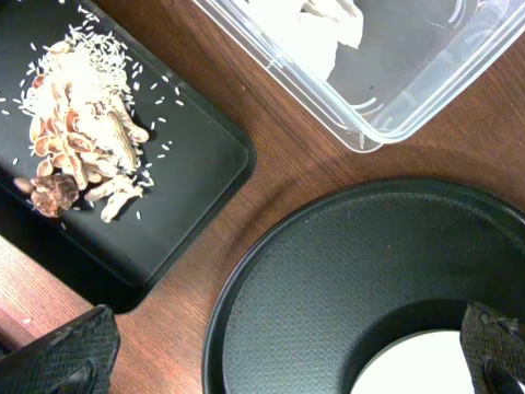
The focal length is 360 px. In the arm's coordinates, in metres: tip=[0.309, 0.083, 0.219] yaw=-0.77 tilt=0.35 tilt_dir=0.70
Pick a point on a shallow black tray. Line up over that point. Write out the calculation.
Shallow black tray: at (111, 258)
Going straight down, the gripper lands at: (282, 209)
Gap right in the image ≈ -0.156 m
Gap up in the image ≈ -0.048 m
Image right, in the arm's axes = (cos(yaw), sin(yaw)) = (cos(-0.77), sin(-0.77)) = (0.718, -0.696)
Image up, in the arm's axes = (-sin(yaw), cos(yaw)) = (0.696, 0.718)
Move = gap right · image right + gap up · image up = -0.156 · (0.718, -0.696) + (-0.048) · (0.696, 0.718) = (-0.145, 0.074) m
Goal = tip + move = (0.309, 0.083) + (-0.145, 0.074) = (0.164, 0.157) m
Length of the move = √((-0.145)² + 0.074²) = 0.163 m
Lined up before the move (within 0.02 m)? 0.163 ≥ 0.02, so no
